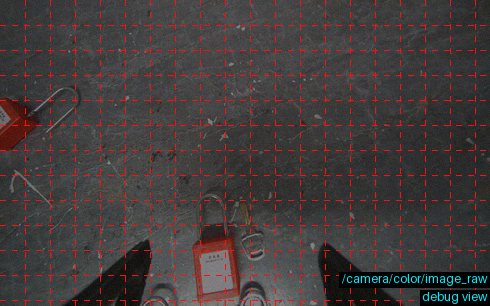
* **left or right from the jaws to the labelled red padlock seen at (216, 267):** left
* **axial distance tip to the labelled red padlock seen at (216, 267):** 36 mm
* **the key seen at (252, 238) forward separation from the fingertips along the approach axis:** 61 mm
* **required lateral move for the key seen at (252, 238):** right
